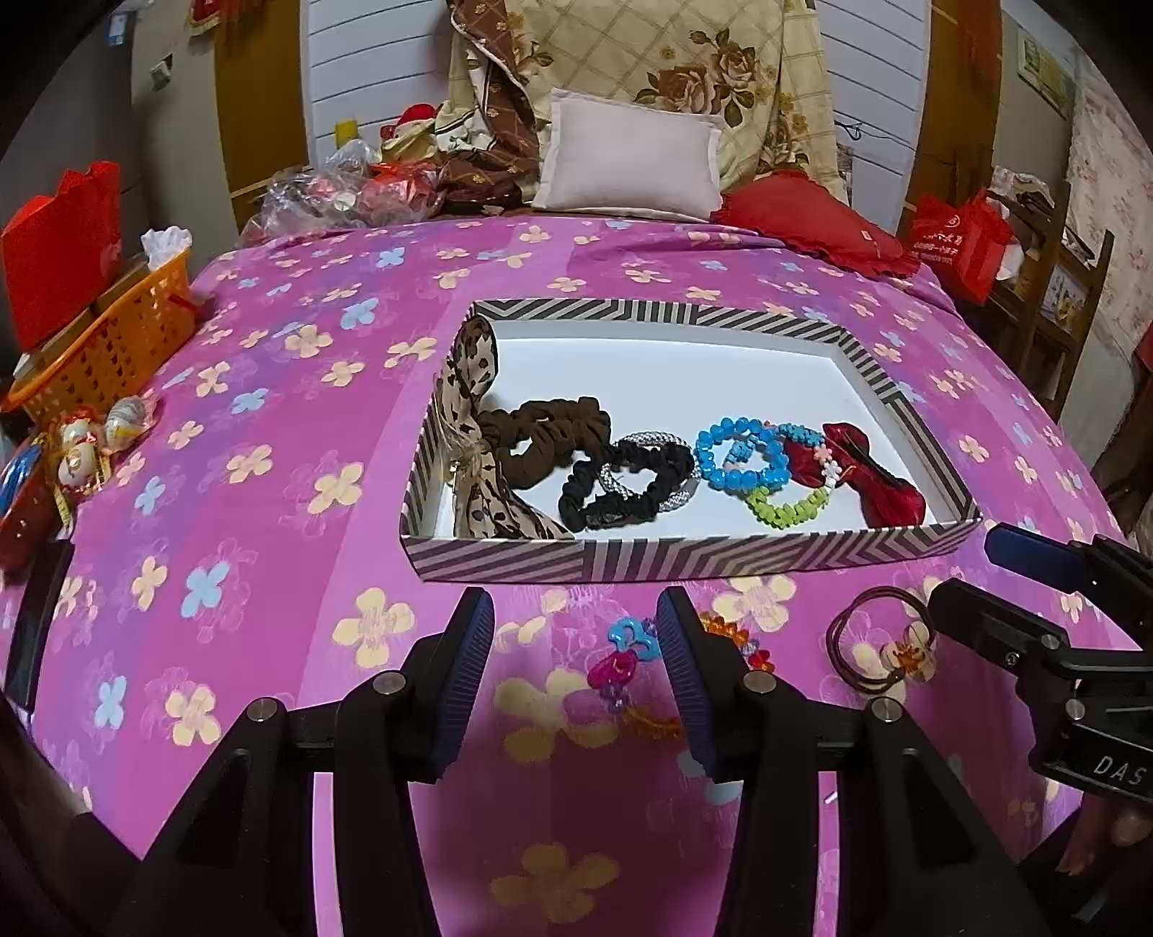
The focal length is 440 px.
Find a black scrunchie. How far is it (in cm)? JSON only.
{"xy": [614, 509], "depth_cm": 21.6}
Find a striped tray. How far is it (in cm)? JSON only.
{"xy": [750, 554], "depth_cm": 18.6}
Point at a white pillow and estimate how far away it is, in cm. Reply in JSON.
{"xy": [614, 157], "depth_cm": 75.6}
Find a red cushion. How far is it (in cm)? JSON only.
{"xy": [786, 206], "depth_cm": 65.1}
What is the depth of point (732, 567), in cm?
19.5
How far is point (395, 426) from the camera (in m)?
0.276
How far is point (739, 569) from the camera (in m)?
0.197
